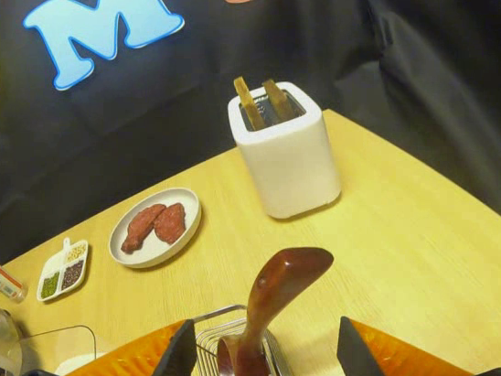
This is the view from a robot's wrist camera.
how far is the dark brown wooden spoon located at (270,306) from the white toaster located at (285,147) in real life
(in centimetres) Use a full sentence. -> distance from the white toaster to the dark brown wooden spoon is roughly 24 cm
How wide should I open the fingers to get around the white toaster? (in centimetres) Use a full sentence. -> In reality, the white toaster is 11 cm wide.
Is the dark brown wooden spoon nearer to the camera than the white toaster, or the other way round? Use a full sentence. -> For the white toaster versus the dark brown wooden spoon, closer to the camera is the dark brown wooden spoon.
